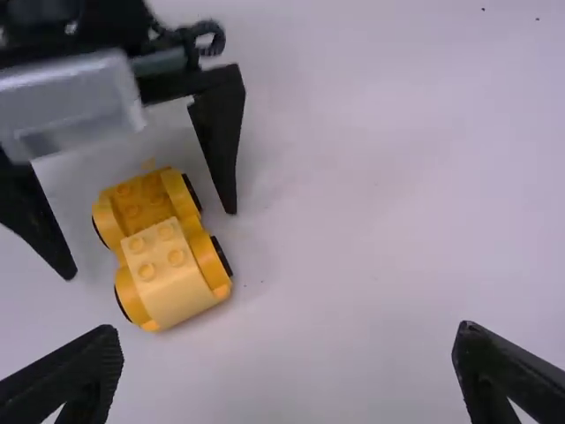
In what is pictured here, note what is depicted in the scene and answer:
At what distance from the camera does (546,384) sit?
62 mm

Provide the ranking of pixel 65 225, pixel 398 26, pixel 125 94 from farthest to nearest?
pixel 398 26, pixel 65 225, pixel 125 94

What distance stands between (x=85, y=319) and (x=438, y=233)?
22.5 cm

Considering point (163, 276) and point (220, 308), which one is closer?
point (163, 276)

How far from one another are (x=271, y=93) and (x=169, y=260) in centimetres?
16.1

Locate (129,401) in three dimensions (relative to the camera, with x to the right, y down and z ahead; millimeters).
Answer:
(-84, 100, 186)

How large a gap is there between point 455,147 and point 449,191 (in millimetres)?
39

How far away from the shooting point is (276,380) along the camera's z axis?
19.0cm

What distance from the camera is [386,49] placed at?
294mm

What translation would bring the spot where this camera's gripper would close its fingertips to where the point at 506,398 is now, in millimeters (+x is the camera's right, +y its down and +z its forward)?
(51, 8, -15)

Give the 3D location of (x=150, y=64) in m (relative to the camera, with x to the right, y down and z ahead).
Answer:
(-0.061, -0.069, 0.157)

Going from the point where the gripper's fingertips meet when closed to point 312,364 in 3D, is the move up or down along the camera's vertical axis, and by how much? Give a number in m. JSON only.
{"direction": "down", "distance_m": 0.048}

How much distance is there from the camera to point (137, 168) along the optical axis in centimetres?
24.6

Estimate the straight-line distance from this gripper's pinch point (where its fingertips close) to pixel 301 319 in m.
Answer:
0.112

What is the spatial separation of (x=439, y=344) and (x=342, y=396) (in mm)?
63

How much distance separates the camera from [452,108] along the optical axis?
0.880ft

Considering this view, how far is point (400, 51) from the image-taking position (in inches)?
11.55

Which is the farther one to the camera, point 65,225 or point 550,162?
point 550,162

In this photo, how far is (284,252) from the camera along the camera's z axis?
0.722ft

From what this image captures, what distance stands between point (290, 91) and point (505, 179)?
0.171m

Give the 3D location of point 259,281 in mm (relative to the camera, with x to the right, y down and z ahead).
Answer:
(-15, 40, 213)

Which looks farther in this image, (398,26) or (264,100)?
(398,26)

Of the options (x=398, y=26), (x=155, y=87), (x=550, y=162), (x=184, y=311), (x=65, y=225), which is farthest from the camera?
(x=398, y=26)

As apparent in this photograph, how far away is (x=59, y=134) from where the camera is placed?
0.352 feet

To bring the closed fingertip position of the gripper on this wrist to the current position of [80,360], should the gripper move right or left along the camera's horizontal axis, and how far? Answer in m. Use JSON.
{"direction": "left", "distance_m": 0.047}

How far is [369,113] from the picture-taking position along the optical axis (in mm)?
265

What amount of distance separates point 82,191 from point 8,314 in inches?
3.41
